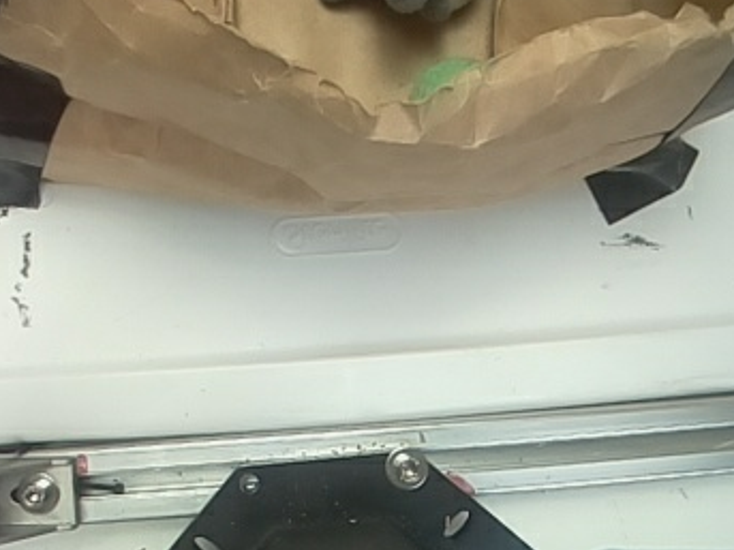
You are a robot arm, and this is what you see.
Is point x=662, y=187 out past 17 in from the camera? No.
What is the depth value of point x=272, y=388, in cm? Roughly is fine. Its depth is about 27 cm.
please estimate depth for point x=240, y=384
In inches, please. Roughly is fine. The camera is 11 in from point x=240, y=384.
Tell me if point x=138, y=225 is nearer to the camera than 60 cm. Yes.
